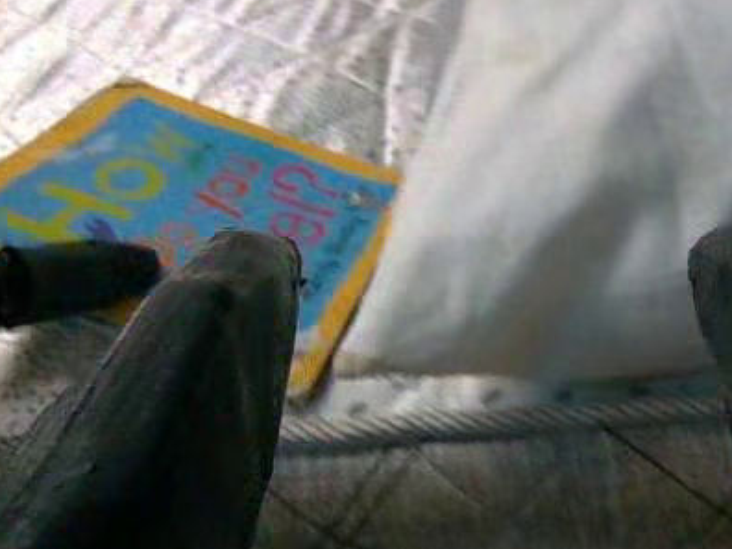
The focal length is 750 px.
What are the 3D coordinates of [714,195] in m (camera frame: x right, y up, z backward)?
(0.104, 0.023, -0.213)

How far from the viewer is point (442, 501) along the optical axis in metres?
0.291

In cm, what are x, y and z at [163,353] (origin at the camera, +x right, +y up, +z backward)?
(-1.7, -0.7, -6.9)

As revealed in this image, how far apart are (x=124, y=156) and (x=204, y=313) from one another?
41.1 centimetres

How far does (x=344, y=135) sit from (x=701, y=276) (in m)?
0.392

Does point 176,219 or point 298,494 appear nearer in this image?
point 298,494

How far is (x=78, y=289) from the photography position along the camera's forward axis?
34.4 cm

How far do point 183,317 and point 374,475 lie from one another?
0.769 feet

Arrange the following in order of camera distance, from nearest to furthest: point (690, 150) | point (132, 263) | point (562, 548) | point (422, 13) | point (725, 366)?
point (725, 366) < point (690, 150) < point (562, 548) < point (132, 263) < point (422, 13)

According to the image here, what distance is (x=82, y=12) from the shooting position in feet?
2.421

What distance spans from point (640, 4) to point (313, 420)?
0.196 meters

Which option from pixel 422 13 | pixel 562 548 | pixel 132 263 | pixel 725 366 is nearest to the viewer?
pixel 725 366

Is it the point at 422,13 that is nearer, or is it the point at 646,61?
the point at 646,61

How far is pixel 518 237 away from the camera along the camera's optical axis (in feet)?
0.749

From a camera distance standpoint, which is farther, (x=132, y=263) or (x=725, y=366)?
(x=132, y=263)

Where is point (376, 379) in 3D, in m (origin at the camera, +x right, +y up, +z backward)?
(0.005, -0.043, -0.317)

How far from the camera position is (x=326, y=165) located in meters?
0.438

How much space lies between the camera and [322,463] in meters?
0.299

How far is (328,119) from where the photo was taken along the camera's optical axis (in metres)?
0.492

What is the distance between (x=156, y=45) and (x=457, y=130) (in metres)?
0.459

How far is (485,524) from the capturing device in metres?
0.292

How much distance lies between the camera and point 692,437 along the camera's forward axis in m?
0.264

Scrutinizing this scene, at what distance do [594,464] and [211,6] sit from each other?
561 millimetres
